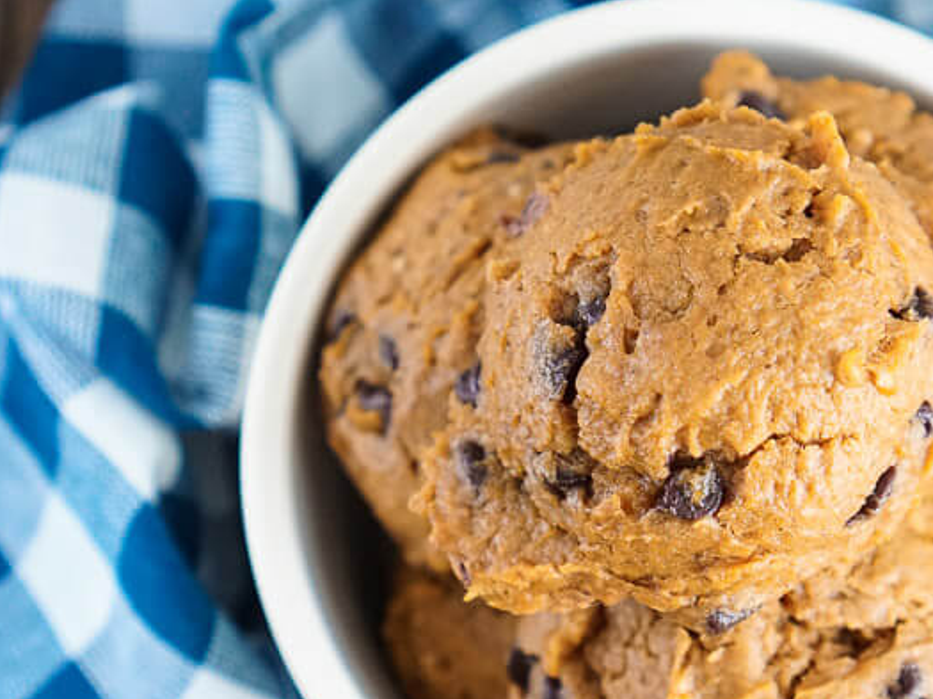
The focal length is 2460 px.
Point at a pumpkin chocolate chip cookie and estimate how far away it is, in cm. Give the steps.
Location: (693, 372)
Opposite edges: (473, 593), (885, 180)
Size in pixels = √((885 - 473)² + (593 - 180)²) = 583 px
Real size ≈ 6.3 cm
Distance = focal length × real size / size in pixels = 2460 × 6.3 / 583 = 26.6 cm
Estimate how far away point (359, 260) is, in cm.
31.9
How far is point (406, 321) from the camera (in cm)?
30.5
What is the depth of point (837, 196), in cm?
26.8
